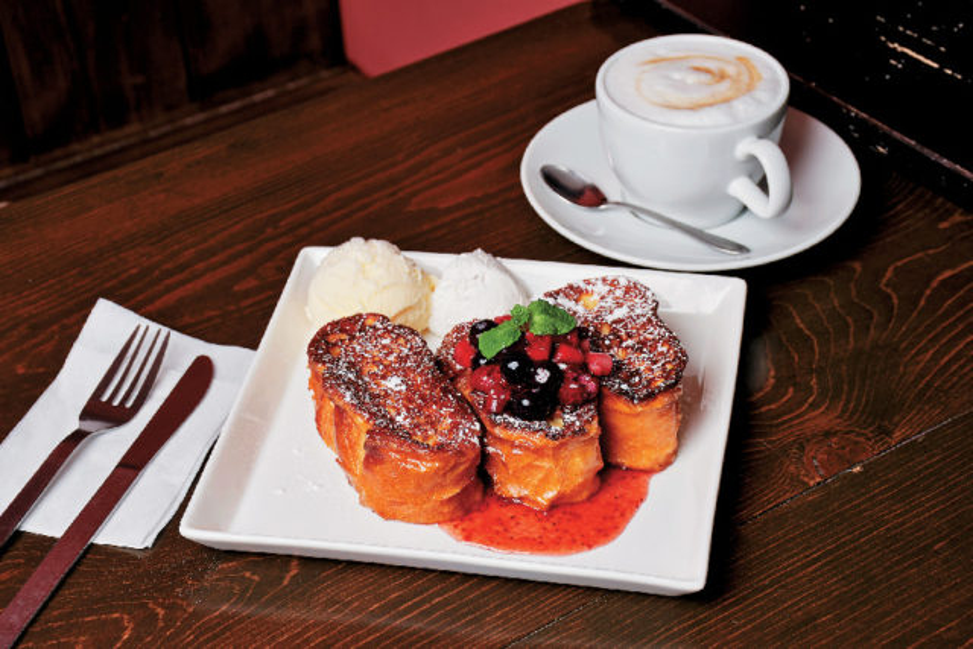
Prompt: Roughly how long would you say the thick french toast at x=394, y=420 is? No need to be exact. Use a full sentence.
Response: Based on the photo, the length of the thick french toast at x=394, y=420 is estimated at 10 cm.

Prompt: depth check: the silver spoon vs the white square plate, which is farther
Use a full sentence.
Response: In this photo, of the silver spoon and the white square plate, the more distant one is the silver spoon.

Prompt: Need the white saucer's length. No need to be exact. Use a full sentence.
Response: The maximum extent of the white saucer is roughly 17 cm.

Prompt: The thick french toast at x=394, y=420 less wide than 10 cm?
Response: yes

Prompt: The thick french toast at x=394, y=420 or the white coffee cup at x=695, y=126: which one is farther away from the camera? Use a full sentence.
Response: Of the thick french toast at x=394, y=420 and the white coffee cup at x=695, y=126, the more distant from the viewpoint is the white coffee cup.

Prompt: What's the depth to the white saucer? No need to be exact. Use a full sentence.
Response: Relative to the camera, the white saucer sits at a depth of 77 cm.

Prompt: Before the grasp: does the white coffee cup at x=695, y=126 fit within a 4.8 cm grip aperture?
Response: no

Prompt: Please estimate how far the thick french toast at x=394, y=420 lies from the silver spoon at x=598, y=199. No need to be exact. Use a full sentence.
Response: Between the thick french toast at x=394, y=420 and the silver spoon at x=598, y=199, the distance is 21 cm.

